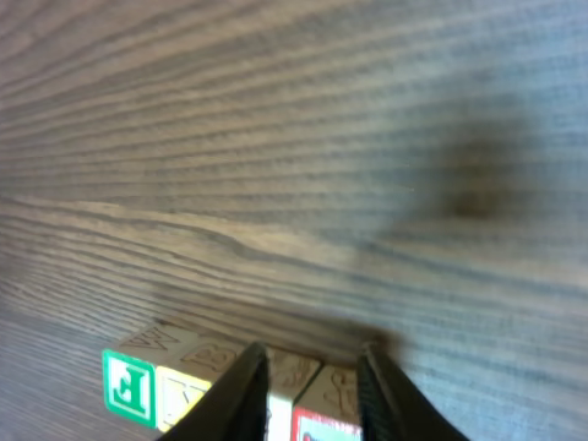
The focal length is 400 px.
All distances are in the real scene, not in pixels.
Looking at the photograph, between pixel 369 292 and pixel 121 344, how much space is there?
110 millimetres

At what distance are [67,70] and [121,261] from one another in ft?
0.320

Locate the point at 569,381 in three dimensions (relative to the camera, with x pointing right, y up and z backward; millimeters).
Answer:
(89, -52, -124)

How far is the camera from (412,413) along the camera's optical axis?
60mm

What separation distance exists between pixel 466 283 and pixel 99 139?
0.176 meters

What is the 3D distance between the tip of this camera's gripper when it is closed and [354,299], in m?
0.060

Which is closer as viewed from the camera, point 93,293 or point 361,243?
point 361,243

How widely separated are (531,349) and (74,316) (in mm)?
224

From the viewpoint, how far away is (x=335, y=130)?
14.5cm

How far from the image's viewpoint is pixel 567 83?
0.112 m

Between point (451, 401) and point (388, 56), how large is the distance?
124 millimetres

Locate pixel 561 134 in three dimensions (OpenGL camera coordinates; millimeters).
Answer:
(80, 26, -115)

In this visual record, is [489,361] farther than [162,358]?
No

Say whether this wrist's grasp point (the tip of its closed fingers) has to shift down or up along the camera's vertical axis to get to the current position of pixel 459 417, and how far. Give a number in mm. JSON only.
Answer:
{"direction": "down", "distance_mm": 37}

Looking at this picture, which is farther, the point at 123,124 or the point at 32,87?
the point at 32,87

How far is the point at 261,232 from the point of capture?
16.5cm

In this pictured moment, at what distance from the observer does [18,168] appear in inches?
8.88

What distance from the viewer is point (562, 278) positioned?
120mm

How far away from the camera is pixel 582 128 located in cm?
11.2

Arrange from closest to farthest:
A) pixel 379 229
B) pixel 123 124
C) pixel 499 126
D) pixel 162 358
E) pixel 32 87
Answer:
pixel 499 126, pixel 379 229, pixel 162 358, pixel 123 124, pixel 32 87

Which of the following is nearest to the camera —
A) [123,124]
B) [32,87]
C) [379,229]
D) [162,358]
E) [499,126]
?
[499,126]

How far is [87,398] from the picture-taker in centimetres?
23.2

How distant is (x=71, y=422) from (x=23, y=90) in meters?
0.192

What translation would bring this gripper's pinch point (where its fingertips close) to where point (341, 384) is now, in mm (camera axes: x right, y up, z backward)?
(14, -27, -53)

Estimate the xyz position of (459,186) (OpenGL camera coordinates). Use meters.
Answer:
(0.055, 0.011, -0.129)

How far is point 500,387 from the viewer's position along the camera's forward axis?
13.3 centimetres

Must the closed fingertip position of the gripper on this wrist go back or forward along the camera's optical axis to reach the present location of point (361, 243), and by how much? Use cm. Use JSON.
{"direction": "forward", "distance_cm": 5.2}
